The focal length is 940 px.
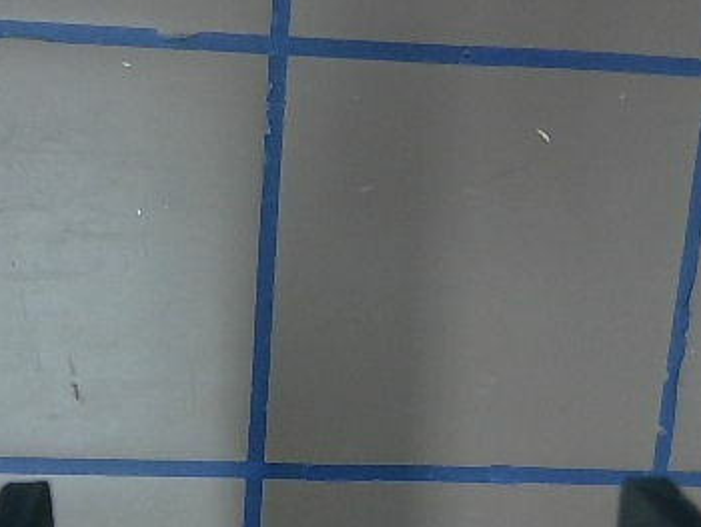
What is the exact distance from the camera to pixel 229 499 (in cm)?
54.0

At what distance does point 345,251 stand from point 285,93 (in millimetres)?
93

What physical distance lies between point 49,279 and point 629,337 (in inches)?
13.04

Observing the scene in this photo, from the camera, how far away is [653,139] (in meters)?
0.535

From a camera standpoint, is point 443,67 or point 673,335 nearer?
point 443,67

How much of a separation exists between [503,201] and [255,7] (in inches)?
6.77

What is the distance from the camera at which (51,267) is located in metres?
0.499

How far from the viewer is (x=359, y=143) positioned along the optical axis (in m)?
0.511

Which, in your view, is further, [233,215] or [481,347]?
[481,347]

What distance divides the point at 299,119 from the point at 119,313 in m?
0.145

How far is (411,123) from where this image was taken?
0.513 metres

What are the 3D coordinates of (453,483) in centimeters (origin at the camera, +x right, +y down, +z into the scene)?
(6.0, 13.0, 55.8)

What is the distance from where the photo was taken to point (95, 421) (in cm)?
51.9

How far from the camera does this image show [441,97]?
0.513m

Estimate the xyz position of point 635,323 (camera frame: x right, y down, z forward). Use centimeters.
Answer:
(16.3, 3.5, 55.5)

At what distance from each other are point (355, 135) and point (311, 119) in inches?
1.00

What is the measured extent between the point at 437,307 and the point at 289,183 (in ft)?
0.361

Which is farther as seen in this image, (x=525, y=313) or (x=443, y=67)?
(x=525, y=313)

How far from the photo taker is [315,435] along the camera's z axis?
540 mm

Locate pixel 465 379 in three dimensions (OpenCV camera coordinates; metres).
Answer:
(0.066, 0.067, 0.547)

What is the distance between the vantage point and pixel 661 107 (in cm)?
53.2
